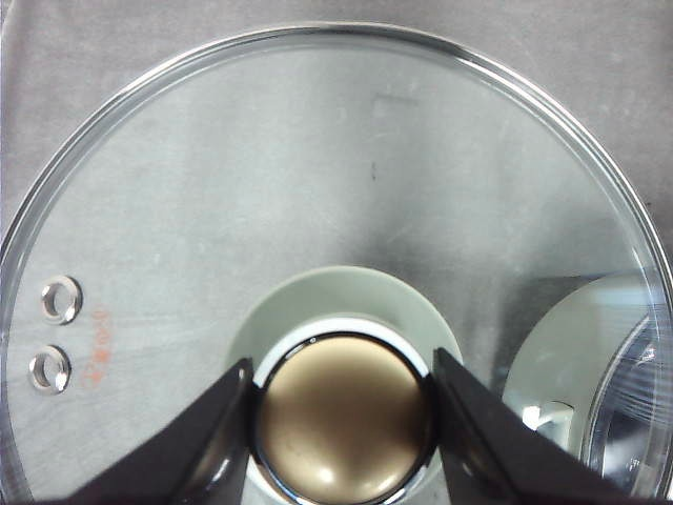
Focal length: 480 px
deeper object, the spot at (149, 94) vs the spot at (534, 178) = the spot at (534, 178)
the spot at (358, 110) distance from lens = 42 cm
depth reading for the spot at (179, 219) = 40 cm
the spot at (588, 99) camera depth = 42 cm
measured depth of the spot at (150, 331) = 39 cm
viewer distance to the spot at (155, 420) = 38 cm
